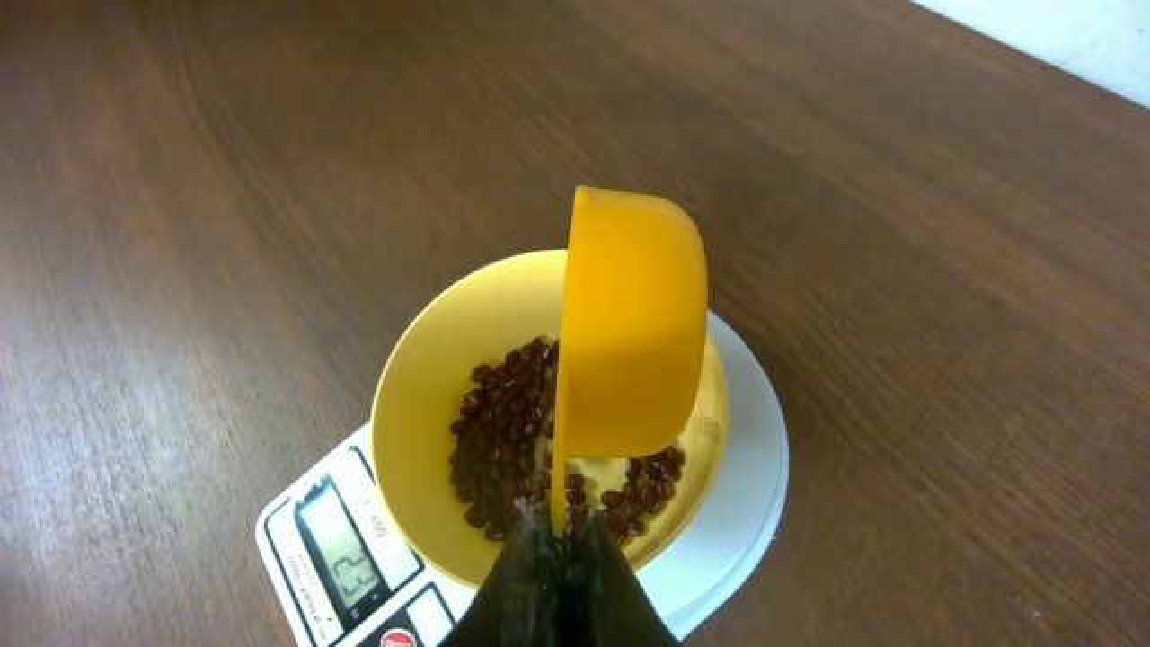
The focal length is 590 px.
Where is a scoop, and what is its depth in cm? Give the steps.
Position in the image: (633, 331)
Edge pixels: (561, 356), (701, 365)
Span in pixels = sqrt((701 - 561)^2 + (365 - 356)^2) = 140 px
Real span ≈ 2.9 cm
Depth = focal length * real span / span in pixels = 590 * 2.9 / 140 = 12.2 cm
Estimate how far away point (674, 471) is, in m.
0.21
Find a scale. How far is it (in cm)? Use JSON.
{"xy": [365, 595], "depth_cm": 23.7}
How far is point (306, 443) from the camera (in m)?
0.30
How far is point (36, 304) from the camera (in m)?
0.38
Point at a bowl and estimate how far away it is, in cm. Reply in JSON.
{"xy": [500, 306], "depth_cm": 23.5}
